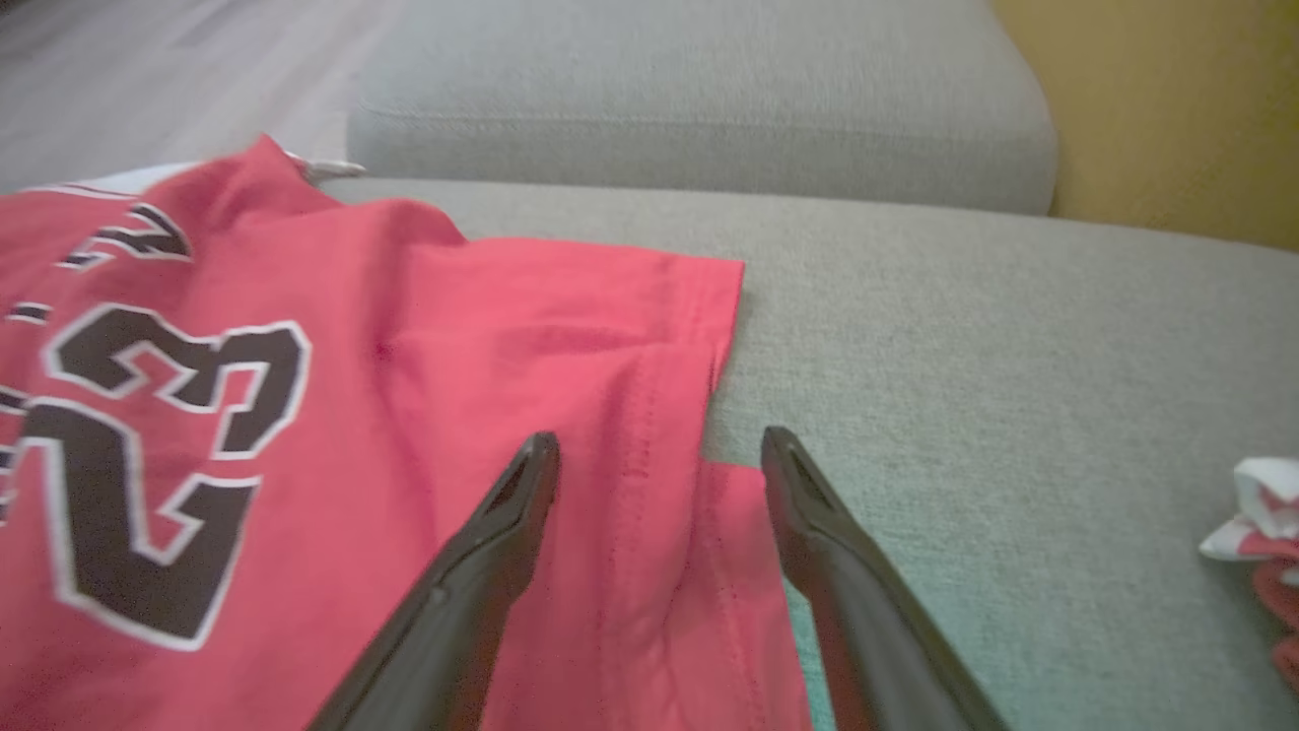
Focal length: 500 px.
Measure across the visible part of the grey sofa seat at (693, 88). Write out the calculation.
Real size ≈ 50.0 cm
Endpoints: (367, 69), (1046, 109)
Apparent size = √((1046 - 367)² + (109 - 69)²) = 680 px
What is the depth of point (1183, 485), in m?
0.143
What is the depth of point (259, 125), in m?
0.940
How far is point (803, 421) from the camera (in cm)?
15.2
